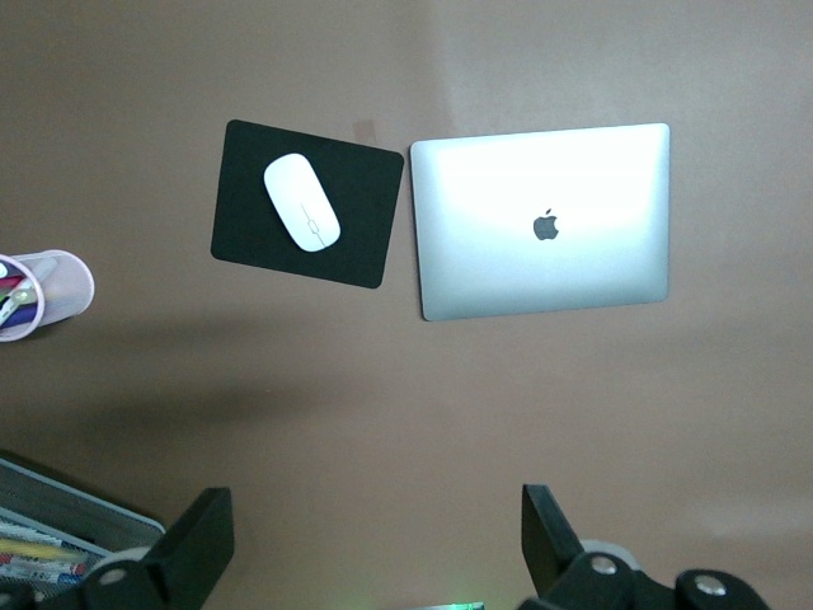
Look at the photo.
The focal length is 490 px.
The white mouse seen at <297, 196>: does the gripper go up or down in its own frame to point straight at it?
Up
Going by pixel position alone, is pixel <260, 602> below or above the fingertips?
Below
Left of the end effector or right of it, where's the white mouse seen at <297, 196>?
Left
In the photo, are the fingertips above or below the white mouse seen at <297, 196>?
Below
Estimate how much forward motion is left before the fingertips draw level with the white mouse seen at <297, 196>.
40.4 centimeters
